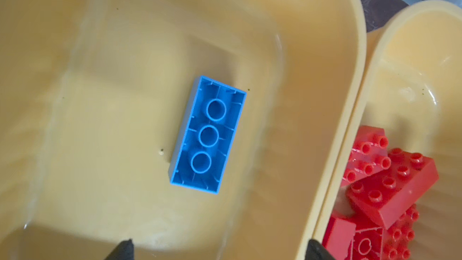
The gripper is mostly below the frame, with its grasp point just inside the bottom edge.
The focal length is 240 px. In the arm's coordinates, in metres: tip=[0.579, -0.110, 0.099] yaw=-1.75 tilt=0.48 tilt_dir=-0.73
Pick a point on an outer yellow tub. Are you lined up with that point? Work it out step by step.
Outer yellow tub: at (118, 3)
Where the gripper would land: (187, 188)
Offset right in the picture ~ -0.042 m
Offset up in the picture ~ 0.114 m
Picture right, in the arm's axes = (cos(yaw), sin(yaw)) = (cos(-1.75), sin(-1.75)) = (-0.178, -0.984)
Picture up, in the arm's axes = (-sin(yaw), cos(yaw)) = (0.984, -0.178)
Move = offset right * picture right + offset up * picture up = -0.042 * (-0.178, -0.984) + 0.114 * (0.984, -0.178) = (0.120, 0.021) m
Target = tip + move = (0.579, -0.110) + (0.120, 0.021) = (0.699, -0.089) m
Distance to move = sqrt(0.120**2 + 0.021**2) = 0.122 m
Lined up (within 0.02 m)? 0.122 >= 0.02, so no
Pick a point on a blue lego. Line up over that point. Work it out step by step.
Blue lego: at (214, 107)
Where the gripper would land: (187, 188)
Offset right in the picture ~ 0.016 m
Offset up in the picture ~ 0.054 m
Picture right, in the arm's axes = (cos(yaw), sin(yaw)) = (cos(-1.75), sin(-1.75)) = (-0.178, -0.984)
Picture up, in the arm's axes = (-sin(yaw), cos(yaw)) = (0.984, -0.178)
Move = offset right * picture right + offset up * picture up = 0.016 * (-0.178, -0.984) + 0.054 * (0.984, -0.178) = (0.050, -0.025) m
Target = tip + move = (0.579, -0.110) + (0.050, -0.025) = (0.629, -0.135) m
Distance to move = sqrt(0.050**2 + (-0.025)**2) = 0.056 m
Lined up to begin with (within 0.02 m)? 0.056 >= 0.02, so no
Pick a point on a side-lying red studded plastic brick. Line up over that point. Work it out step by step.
Side-lying red studded plastic brick: at (385, 193)
Where the gripper would land: (187, 188)
Offset right in the picture ~ 0.151 m
Offset up in the picture ~ -0.008 m
Picture right, in the arm's axes = (cos(yaw), sin(yaw)) = (cos(-1.75), sin(-1.75)) = (-0.178, -0.984)
Picture up, in the arm's axes = (-sin(yaw), cos(yaw)) = (0.984, -0.178)
Move = offset right * picture right + offset up * picture up = 0.151 * (-0.178, -0.984) + (-0.008) * (0.984, -0.178) = (-0.035, -0.147) m
Target = tip + move = (0.579, -0.110) + (-0.035, -0.147) = (0.544, -0.257) m
Distance to move = sqrt((-0.035)**2 + (-0.147)**2) = 0.151 m
Lined up to begin with (within 0.02 m)? 0.151 >= 0.02, so no
